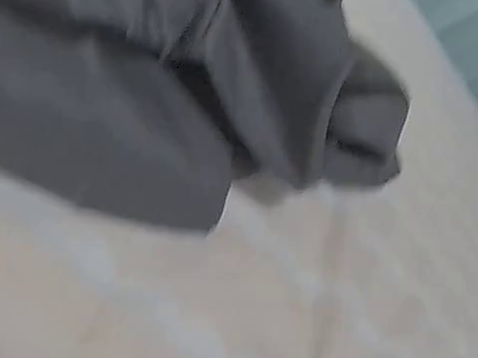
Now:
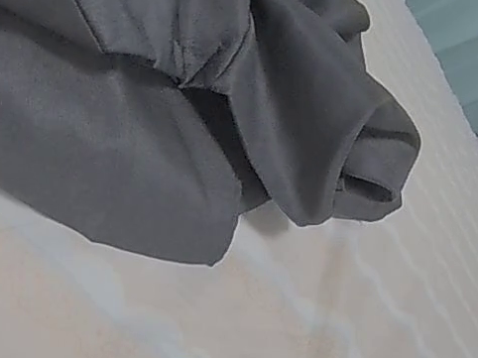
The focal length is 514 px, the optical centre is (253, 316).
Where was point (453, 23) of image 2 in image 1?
[452, 0]
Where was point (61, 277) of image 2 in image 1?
[49, 246]
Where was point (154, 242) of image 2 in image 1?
[142, 211]
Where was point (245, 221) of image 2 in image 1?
[237, 190]
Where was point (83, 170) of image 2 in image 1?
[63, 138]
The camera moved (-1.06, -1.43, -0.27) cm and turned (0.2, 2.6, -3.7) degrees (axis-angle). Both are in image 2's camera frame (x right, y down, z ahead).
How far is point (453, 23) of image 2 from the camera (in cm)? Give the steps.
Same point in image 1: (452, 0)
Lens distortion: too large to triangulate
Depth ≈ 126.5 cm
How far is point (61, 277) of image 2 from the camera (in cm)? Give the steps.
Same point in image 1: (49, 246)
Lens distortion: too large to triangulate
Depth ≈ 16.0 cm
